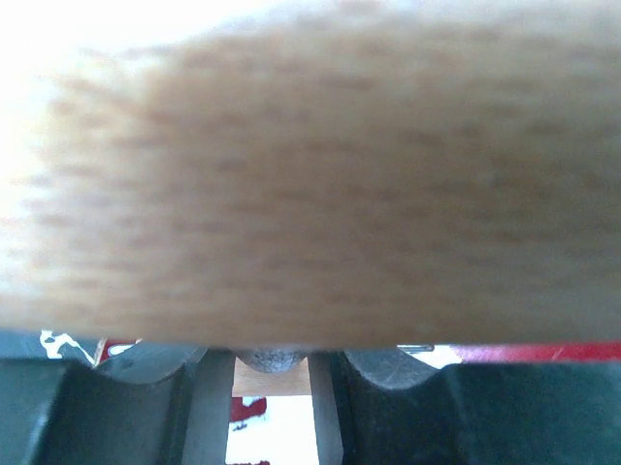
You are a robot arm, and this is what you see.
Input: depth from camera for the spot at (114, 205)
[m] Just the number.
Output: 0.046
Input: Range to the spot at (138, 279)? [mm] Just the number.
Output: 51
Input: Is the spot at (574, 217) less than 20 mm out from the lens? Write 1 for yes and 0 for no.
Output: 0
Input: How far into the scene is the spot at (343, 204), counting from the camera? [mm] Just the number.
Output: 46
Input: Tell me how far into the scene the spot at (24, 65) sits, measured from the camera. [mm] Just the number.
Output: 39
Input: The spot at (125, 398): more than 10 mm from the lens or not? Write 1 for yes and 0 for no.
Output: 1
